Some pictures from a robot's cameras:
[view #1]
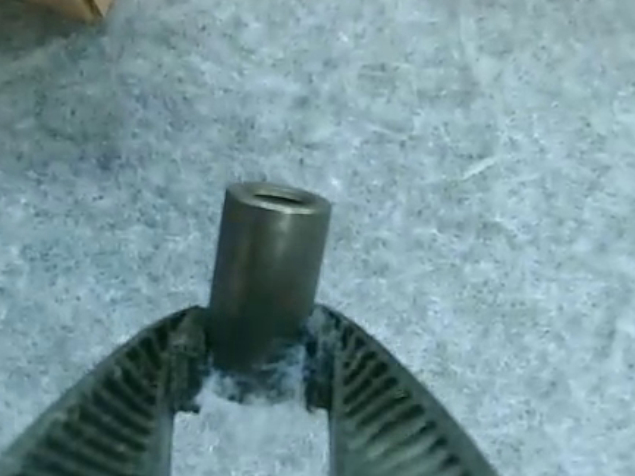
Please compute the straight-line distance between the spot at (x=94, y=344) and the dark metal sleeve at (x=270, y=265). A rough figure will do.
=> 3 inches
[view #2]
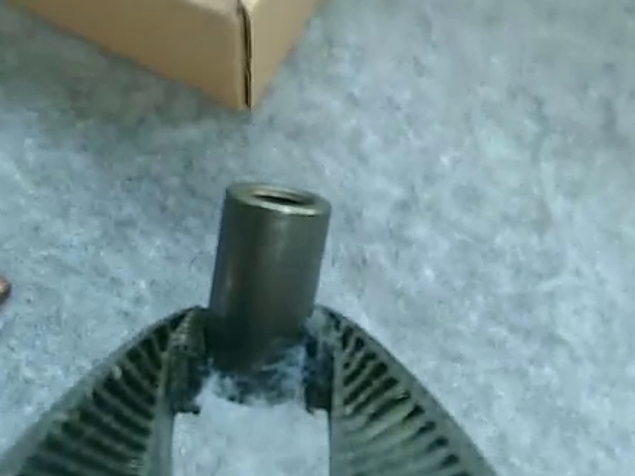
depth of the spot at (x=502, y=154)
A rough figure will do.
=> 9 inches
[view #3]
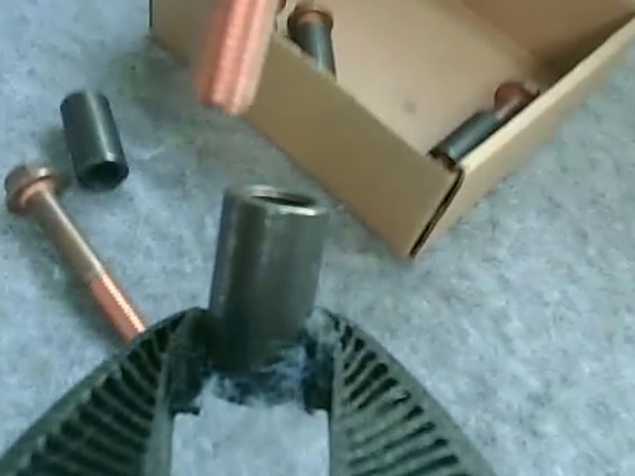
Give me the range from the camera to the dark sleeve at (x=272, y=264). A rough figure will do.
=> 4 inches
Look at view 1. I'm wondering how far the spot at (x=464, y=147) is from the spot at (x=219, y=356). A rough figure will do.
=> 4 inches
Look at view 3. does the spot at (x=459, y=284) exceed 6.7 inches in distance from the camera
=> yes
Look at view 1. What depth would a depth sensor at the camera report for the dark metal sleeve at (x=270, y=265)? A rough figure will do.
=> 4 inches
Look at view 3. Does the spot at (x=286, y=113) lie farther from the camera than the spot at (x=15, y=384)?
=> yes
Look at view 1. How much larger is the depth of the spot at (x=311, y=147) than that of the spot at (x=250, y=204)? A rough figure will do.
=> 3 inches
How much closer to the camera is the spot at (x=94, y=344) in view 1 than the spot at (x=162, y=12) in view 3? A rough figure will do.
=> 4 inches
